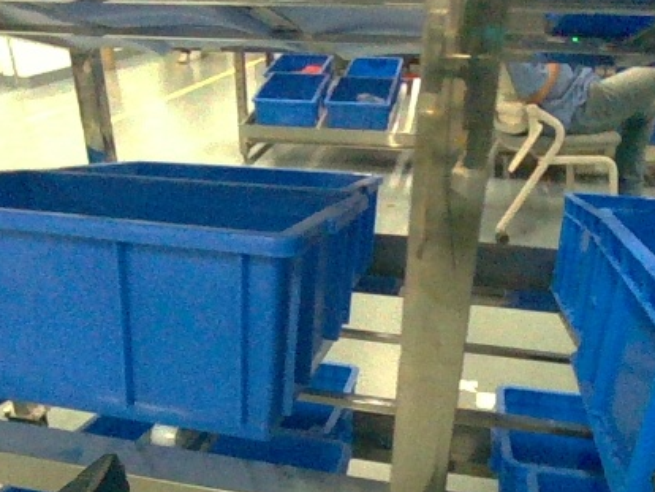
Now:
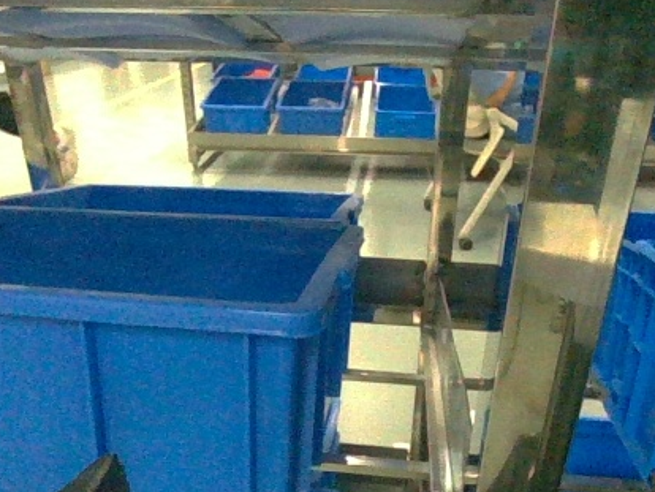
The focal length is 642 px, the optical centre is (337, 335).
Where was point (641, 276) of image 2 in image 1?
[598, 236]
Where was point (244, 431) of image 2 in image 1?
[238, 335]
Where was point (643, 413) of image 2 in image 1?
[594, 358]
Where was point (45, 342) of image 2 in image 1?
[87, 259]
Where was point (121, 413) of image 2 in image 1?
[143, 319]
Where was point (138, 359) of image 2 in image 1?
[157, 274]
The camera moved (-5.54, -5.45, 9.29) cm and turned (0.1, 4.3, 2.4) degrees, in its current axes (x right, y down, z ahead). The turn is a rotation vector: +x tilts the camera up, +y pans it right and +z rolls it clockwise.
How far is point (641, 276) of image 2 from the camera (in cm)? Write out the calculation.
Same point in image 1: (598, 236)
Lens distortion: small
Without the rotation = (598, 236) rotated by (-0.1, -4.3, -2.4) degrees = (539, 230)
Parallax in x = 539 - 641 = -102 px
Pixels from centre = 539 - 337 = 202 px
Depth = (focal length * move right - pixels from centre * move ahead) / parallax = (642 * (-5.54) - 202 * 9.29) / (-102) = (-3556.68 - 1876.58) / (-102) = -5433.26 / (-102) = 53.3 cm
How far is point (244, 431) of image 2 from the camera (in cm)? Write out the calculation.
Same point in image 1: (238, 335)
Lens distortion: small
Without the rotation = (238, 335) rotated by (-0.1, -4.3, -2.4) degrees = (188, 341)
Parallax in y = 341 - 431 = -90 px
Pixels from centre = 341 - 335 = 6 px
Depth = (focal length * move down - pixels from centre * move ahead) / parallax = (642 * (-5.45) - 6 * 9.29) / (-90) = (-3498.9 - 55.74) / (-90) = -3554.64 / (-90) = 39.5 cm
